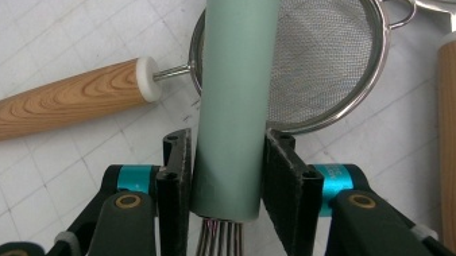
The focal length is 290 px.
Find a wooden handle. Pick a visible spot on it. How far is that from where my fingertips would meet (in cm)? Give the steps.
Where the fingertips would meet: at (219, 164), depth ≈ 11.2 cm
Wooden handle: at (99, 92), depth ≈ 11.9 cm
Forward = object depth - fingertip depth = 11.9 - 11.2 = 0.7 cm
Right of the fingertips ≈ -4.8 cm
Down from the fingertips ≈ -2.9 cm
Distance = √(forward² + right² + down²) = √(0.7² + (-4.8)² + (-2.9)²) = 5.7 cm
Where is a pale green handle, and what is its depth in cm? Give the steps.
Location: (242, 10)
Opposite edges: (203, 97), (267, 102)
Apparent span = √((267 - 203)² + (102 - 97)²) = 64 px
True span ≈ 2.0 cm
Distance = focal length · true span / apparent span = 290 · 2.0 / 64 = 9.1 cm
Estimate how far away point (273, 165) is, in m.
0.087
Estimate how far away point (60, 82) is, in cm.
12.8
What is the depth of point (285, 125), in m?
0.089
